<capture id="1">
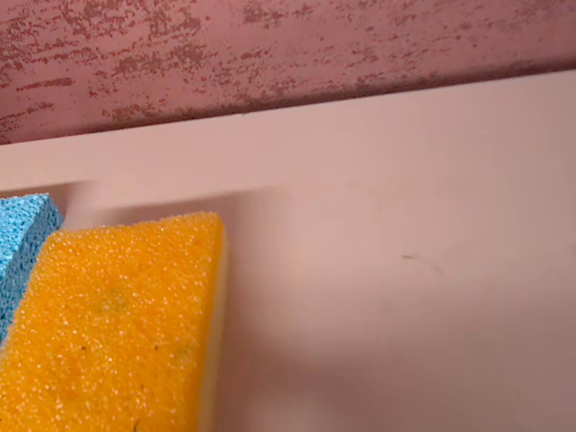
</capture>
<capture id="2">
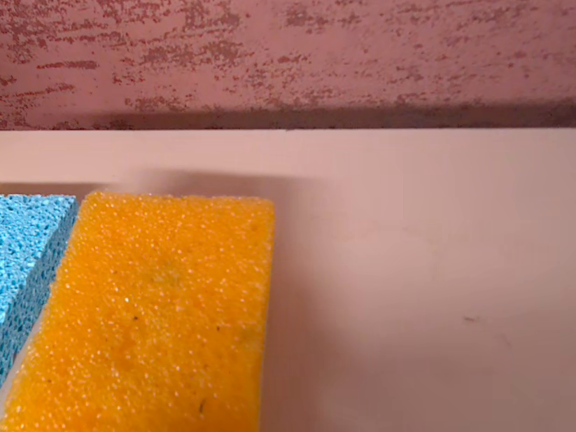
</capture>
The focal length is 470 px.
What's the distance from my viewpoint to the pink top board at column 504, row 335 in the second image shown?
approx. 15.2 centimetres

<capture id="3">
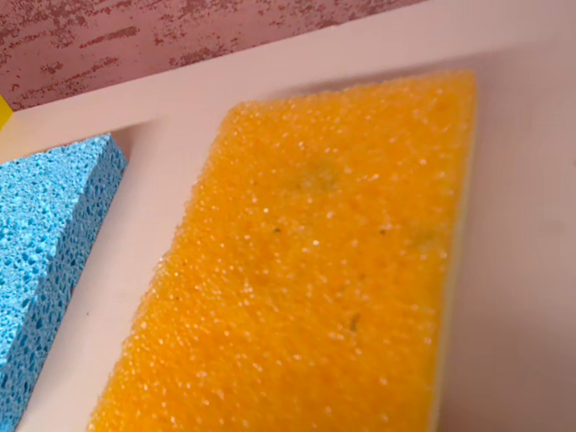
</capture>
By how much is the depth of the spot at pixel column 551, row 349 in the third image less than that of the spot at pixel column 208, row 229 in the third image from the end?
4.8 centimetres

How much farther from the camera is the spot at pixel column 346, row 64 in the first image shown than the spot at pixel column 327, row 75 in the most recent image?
17.6 centimetres

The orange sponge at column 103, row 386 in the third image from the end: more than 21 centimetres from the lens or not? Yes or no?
no

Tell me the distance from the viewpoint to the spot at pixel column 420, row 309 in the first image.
approx. 15.0 centimetres

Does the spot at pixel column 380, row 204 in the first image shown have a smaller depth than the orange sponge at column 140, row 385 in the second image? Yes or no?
no

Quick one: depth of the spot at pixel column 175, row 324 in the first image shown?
approx. 13.2 centimetres

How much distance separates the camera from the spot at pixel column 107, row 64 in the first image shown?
approx. 38.3 centimetres

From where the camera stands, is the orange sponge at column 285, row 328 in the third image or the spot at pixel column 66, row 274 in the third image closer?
the orange sponge at column 285, row 328 in the third image

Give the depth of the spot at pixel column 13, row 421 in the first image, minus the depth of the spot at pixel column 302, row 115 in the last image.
-3.9 centimetres

